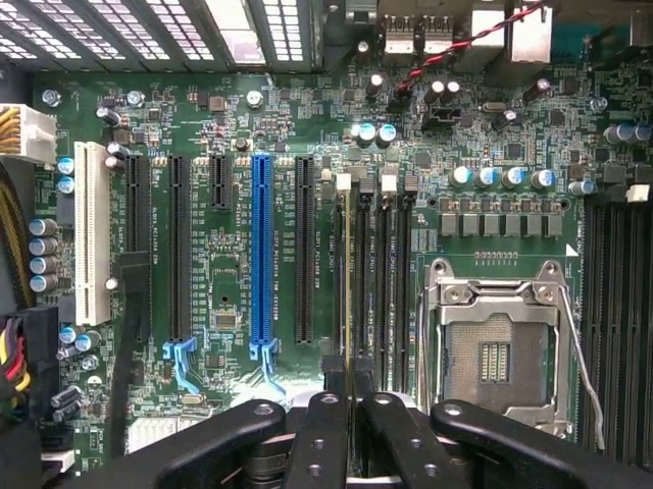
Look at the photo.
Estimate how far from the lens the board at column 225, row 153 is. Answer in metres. Close to 0.198 metres.
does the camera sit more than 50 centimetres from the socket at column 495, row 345 No.
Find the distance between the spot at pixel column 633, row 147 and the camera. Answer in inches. Close to 7.9 inches.
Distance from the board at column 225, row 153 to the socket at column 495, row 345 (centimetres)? Approximately 16.4 centimetres.
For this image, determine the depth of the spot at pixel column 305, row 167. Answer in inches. That's 7.6 inches.
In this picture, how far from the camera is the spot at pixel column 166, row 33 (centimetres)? Roughly 16.0 centimetres.
